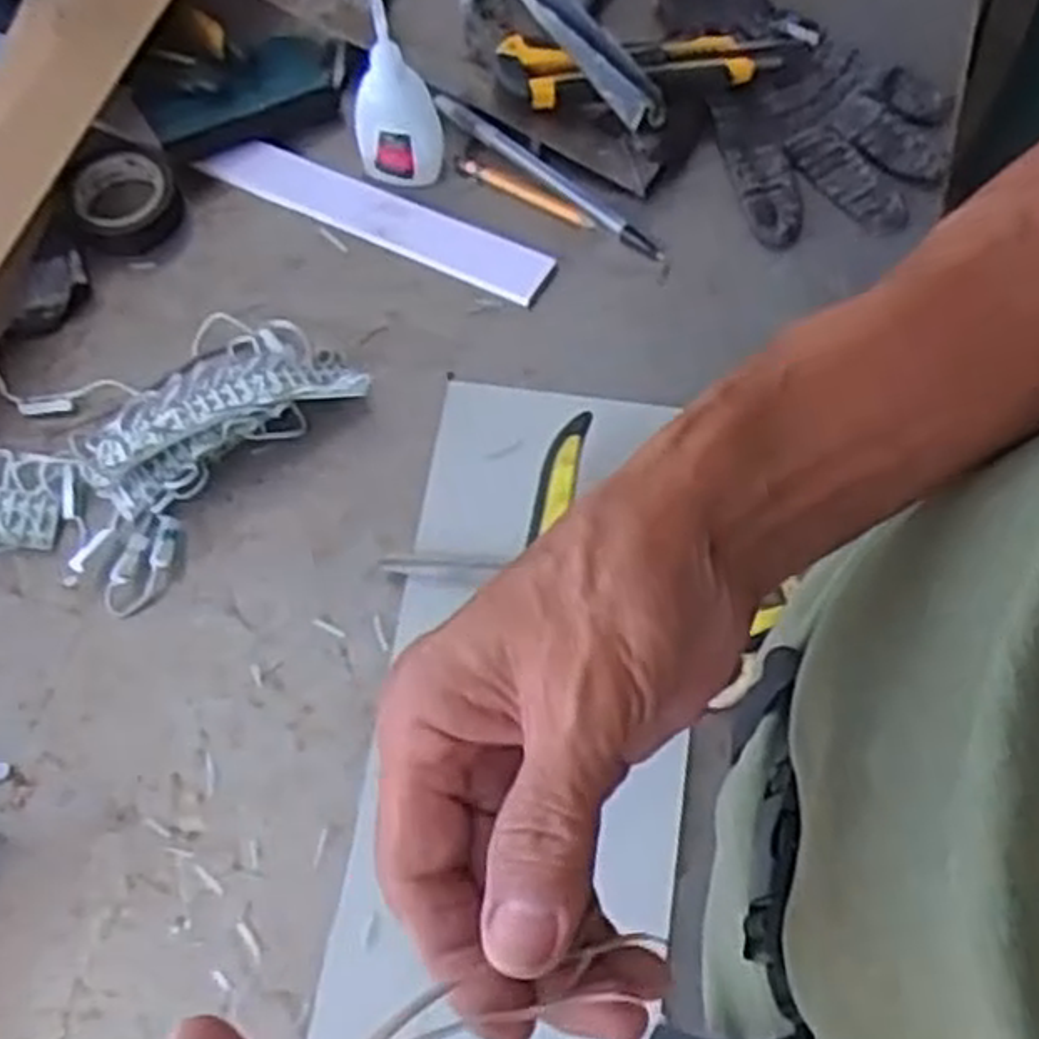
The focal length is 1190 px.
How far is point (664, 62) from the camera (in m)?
0.64
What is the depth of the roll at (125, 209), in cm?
62.8
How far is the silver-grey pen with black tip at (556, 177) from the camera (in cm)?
63.9
